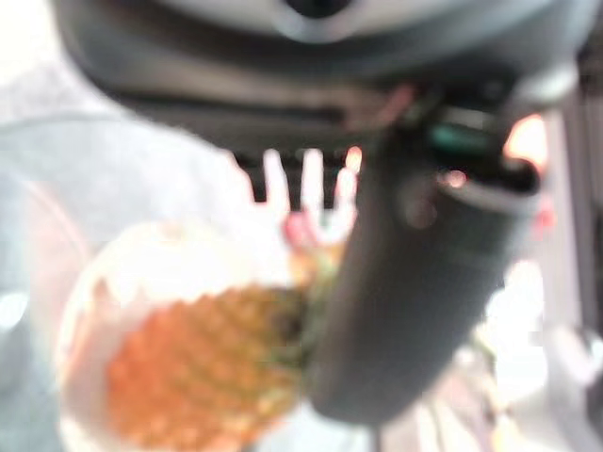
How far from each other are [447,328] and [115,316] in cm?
16.8

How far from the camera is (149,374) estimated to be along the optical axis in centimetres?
14.3

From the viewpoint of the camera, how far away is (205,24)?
0.129 feet

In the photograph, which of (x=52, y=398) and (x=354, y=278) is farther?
(x=52, y=398)

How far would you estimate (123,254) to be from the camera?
0.175 meters

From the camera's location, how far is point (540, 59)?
42mm

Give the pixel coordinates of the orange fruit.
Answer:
(189, 368)

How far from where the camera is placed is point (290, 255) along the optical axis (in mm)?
425

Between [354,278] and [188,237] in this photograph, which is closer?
[354,278]

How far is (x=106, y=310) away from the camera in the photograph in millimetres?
156

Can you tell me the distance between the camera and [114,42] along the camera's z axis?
43 millimetres

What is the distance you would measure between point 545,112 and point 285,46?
0.147ft

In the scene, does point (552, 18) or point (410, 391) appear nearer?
point (552, 18)

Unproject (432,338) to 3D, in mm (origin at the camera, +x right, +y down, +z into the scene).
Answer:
(29, 25, 71)

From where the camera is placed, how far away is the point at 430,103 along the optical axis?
4.9 cm

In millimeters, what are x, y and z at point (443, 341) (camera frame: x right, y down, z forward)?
(32, 25, 70)

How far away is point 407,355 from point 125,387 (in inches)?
5.59

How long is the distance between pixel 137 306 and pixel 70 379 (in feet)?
0.143
